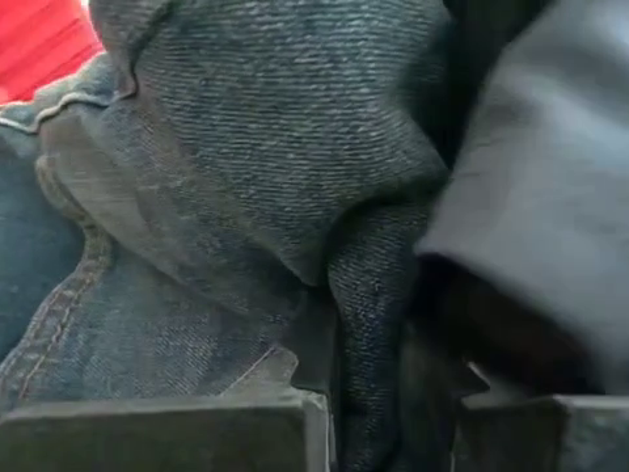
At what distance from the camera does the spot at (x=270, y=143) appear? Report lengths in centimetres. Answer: 8.7 cm
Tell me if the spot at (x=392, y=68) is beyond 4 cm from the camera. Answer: Yes
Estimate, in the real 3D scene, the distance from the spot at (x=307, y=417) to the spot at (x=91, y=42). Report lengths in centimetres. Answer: 53.9 cm
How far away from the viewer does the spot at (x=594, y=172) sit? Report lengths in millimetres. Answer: 67 mm
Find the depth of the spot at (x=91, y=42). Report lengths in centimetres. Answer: 46.3 cm
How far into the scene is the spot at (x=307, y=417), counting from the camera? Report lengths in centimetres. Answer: 3.5 cm
